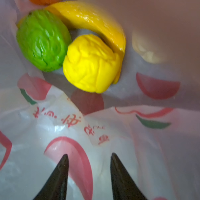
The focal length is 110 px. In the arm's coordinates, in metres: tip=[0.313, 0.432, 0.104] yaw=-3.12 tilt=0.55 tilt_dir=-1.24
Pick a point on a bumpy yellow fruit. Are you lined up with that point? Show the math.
Bumpy yellow fruit: at (86, 56)
Going straight down, the gripper lands at: (96, 134)
Offset right in the picture: about -0.004 m
Offset up in the picture: about 0.092 m
Picture right, in the arm's axes = (cos(yaw), sin(yaw)) = (cos(-3.12), sin(-3.12)) = (-1.000, -0.022)
Picture up, in the arm's axes = (-sin(yaw), cos(yaw)) = (0.022, -1.000)
Move = offset right * picture right + offset up * picture up = -0.004 * (-1.000, -0.022) + 0.092 * (0.022, -1.000) = (0.006, -0.092) m
Goal = tip + move = (0.313, 0.432) + (0.006, -0.092) = (0.319, 0.340) m
Length of the move = sqrt(0.006^2 + (-0.092)^2) = 0.092 m
Lined up (within 0.02 m)? 0.092 >= 0.02, so no
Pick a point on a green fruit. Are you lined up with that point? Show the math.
Green fruit: at (42, 41)
Going straight down, the gripper lands at: (96, 134)
Offset right in the picture: about -0.055 m
Offset up in the picture: about 0.113 m
Picture right, in the arm's axes = (cos(yaw), sin(yaw)) = (cos(-3.12), sin(-3.12)) = (-1.000, -0.022)
Picture up, in the arm's axes = (-sin(yaw), cos(yaw)) = (0.022, -1.000)
Move = offset right * picture right + offset up * picture up = -0.055 * (-1.000, -0.022) + 0.113 * (0.022, -1.000) = (0.057, -0.112) m
Goal = tip + move = (0.313, 0.432) + (0.057, -0.112) = (0.370, 0.320) m
Length of the move = sqrt(0.057^2 + (-0.112)^2) = 0.126 m
Lined up (within 0.02 m)? 0.126 >= 0.02, so no
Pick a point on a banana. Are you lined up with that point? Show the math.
Banana: at (94, 18)
Going straight down, the gripper lands at: (96, 134)
Offset right in the picture: about 0.002 m
Offset up in the picture: about 0.155 m
Picture right, in the arm's axes = (cos(yaw), sin(yaw)) = (cos(-3.12), sin(-3.12)) = (-1.000, -0.022)
Picture up, in the arm's axes = (-sin(yaw), cos(yaw)) = (0.022, -1.000)
Move = offset right * picture right + offset up * picture up = 0.002 * (-1.000, -0.022) + 0.155 * (0.022, -1.000) = (0.001, -0.155) m
Goal = tip + move = (0.313, 0.432) + (0.001, -0.155) = (0.314, 0.277) m
Length of the move = sqrt(0.001^2 + (-0.155)^2) = 0.155 m
Lined up (within 0.02 m)? 0.155 >= 0.02, so no
